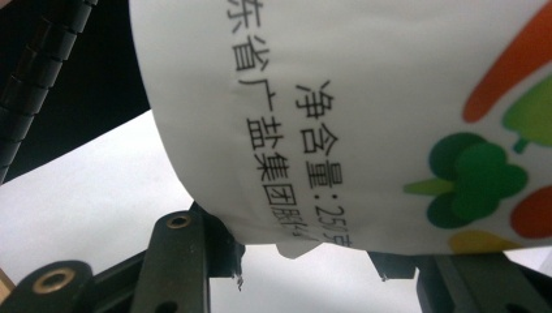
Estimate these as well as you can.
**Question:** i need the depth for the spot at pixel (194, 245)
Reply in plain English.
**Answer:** That's 6.6 centimeters.

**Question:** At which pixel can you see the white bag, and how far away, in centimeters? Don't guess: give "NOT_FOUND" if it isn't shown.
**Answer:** (365, 123), 5.0 centimeters

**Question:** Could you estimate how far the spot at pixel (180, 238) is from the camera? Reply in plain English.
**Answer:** Roughly 6.9 centimeters.

